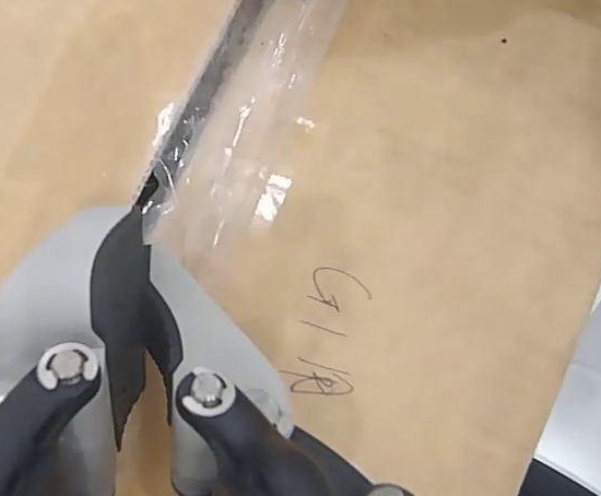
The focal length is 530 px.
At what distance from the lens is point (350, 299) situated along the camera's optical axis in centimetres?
14.8

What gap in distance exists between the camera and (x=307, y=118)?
0.499ft

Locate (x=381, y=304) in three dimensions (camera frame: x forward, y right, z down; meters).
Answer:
(0.151, 0.021, 0.015)

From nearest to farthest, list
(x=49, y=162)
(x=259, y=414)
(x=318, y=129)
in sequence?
(x=259, y=414) < (x=49, y=162) < (x=318, y=129)

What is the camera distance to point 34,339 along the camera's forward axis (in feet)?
0.255

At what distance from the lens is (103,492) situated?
0.290 feet

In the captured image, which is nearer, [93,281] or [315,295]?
[93,281]

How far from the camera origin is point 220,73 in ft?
0.481

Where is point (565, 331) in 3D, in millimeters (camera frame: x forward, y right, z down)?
(165, 70, 23)

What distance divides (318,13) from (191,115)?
0.159 feet

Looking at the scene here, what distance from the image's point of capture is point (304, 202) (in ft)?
0.487

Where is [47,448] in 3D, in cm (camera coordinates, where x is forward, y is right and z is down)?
(7.0, -3.6, 3.0)

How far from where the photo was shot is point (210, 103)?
145 mm

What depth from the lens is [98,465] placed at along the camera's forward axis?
0.276 feet

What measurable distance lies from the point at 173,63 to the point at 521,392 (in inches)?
5.12

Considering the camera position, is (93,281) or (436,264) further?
(436,264)

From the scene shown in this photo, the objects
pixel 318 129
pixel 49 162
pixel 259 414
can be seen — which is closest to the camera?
pixel 259 414

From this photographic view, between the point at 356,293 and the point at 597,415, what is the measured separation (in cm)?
62.9

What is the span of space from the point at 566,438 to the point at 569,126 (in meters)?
0.577

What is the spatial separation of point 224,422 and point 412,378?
82 mm

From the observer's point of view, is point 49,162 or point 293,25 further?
point 293,25

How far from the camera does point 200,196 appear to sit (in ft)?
0.460
